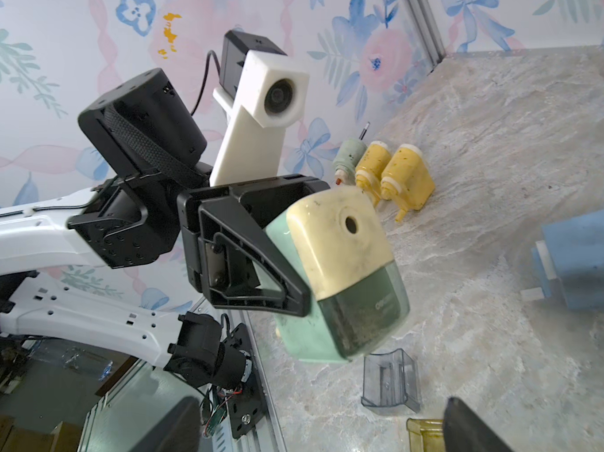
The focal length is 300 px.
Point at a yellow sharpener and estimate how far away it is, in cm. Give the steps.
Pixel: (408, 187)
Opposite edges: (391, 158), (421, 207)
Span in pixels = √((421 - 391)² + (207 - 158)²) = 57 px
Real span ≈ 9.0 cm
Depth = focal length × real span / span in pixels = 300 × 9.0 / 57 = 47.4 cm
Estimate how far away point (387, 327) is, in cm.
14.8
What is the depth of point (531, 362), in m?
0.30
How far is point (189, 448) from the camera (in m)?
0.09
